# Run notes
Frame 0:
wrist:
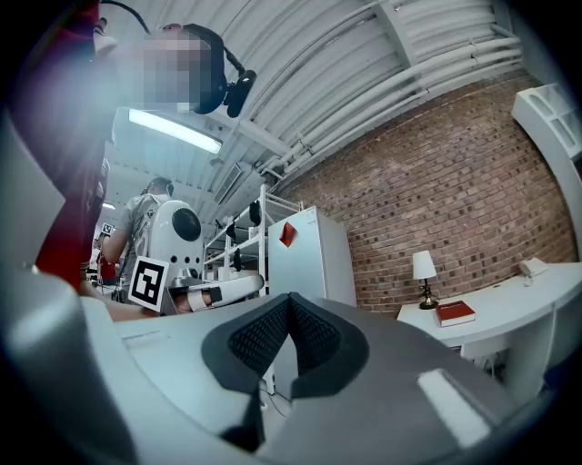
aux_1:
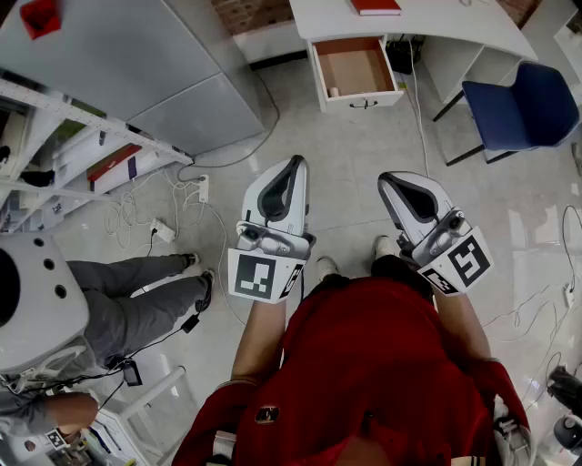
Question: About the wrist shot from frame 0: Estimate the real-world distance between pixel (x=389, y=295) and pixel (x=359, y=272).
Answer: About 32.6 cm, straight-line.

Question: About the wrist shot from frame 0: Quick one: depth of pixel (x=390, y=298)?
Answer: I'd estimate 90.3 cm.

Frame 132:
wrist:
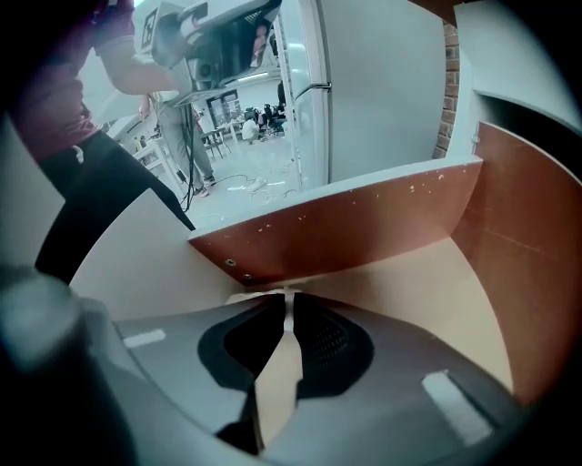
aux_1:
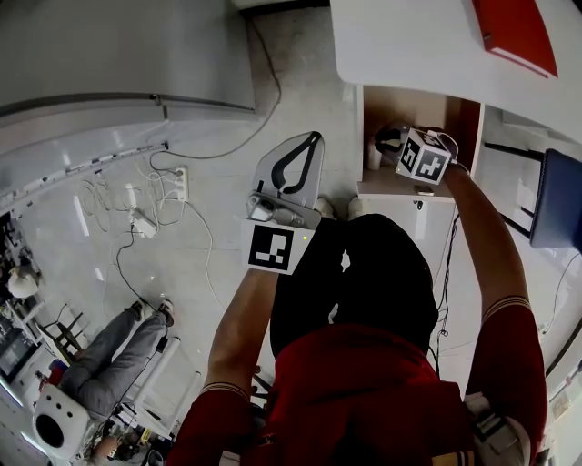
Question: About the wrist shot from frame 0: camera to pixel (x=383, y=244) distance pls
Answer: 104.9 cm, roughly.

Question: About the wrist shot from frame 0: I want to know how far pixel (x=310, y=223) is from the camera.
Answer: Roughly 89.9 cm.

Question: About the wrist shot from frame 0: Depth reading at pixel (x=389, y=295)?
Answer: It's about 91.5 cm away.

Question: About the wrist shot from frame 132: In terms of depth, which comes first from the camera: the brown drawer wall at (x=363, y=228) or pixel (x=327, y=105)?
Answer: That would be the brown drawer wall at (x=363, y=228).

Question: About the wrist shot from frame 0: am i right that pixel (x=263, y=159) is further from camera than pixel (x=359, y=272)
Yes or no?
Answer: yes

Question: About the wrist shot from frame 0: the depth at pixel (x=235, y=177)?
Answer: 206.5 cm from the camera.

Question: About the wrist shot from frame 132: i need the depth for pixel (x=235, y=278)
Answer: That's 14.8 cm.

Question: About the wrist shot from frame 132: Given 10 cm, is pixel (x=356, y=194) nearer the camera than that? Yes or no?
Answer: yes

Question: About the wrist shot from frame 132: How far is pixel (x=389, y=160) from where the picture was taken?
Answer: Pixel (x=389, y=160) sits about 42.5 cm away.

